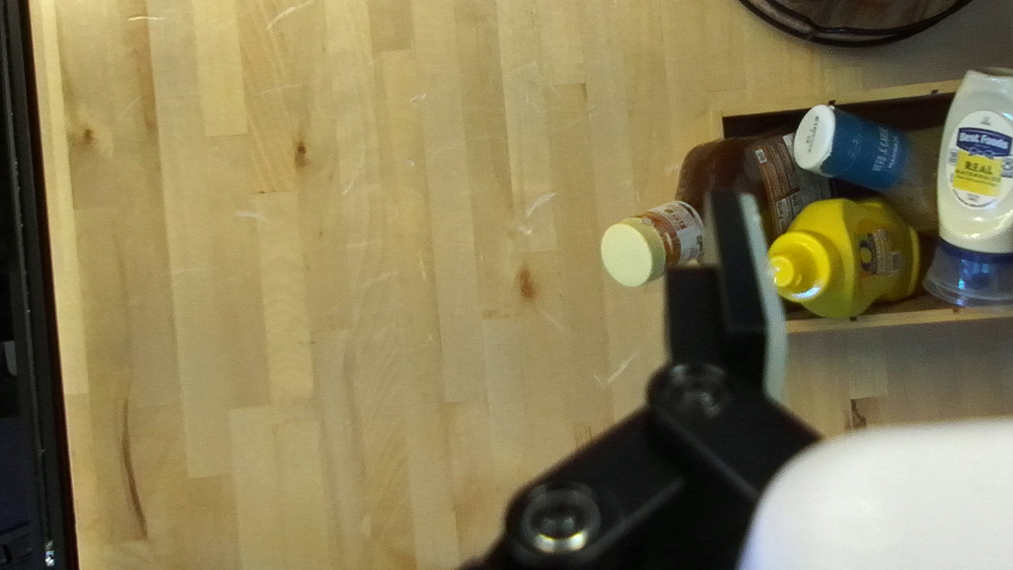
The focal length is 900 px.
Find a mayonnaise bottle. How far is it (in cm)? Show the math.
Pixel: (998, 124)
Endpoints: (978, 303), (1007, 69)
Size in pixels = sqrt((1007 - 978)**2 + (303 - 69)**2) = 236 px
Real size ~ 13.8 cm
Distance from the camera = focal length * real size / size in pixels = 900 * 13.8 / 236 = 52.6 cm
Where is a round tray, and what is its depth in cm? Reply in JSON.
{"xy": [844, 21], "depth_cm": 61.7}
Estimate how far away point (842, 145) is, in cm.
53.4
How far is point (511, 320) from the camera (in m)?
0.618
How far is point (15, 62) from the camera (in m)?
0.580
